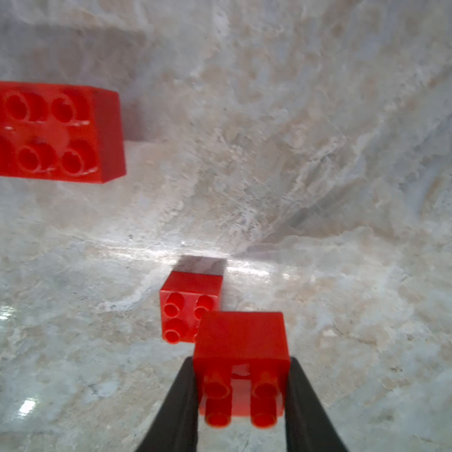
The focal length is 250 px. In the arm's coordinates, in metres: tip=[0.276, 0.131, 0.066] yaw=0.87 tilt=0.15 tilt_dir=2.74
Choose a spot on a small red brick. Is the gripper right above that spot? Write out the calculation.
Small red brick: at (241, 339)
Where the gripper would land: (250, 371)
Offset right in the picture: about -0.002 m
Offset up in the picture: about 0.017 m
Picture right, in the arm's axes = (cos(yaw), sin(yaw)) = (cos(0.87), sin(0.87)) = (0.645, 0.764)
Picture up, in the arm's axes = (-sin(yaw), cos(yaw)) = (-0.764, 0.645)
Move = offset right * picture right + offset up * picture up = -0.002 * (0.645, 0.764) + 0.017 * (-0.764, 0.645) = (-0.014, 0.009) m
Goal = tip + move = (0.276, 0.131) + (-0.014, 0.009) = (0.262, 0.140) m
Distance to move = sqrt((-0.014)^2 + 0.009^2) = 0.017 m
Lined up (within 0.02 m)? 0.017 < 0.02, so yes
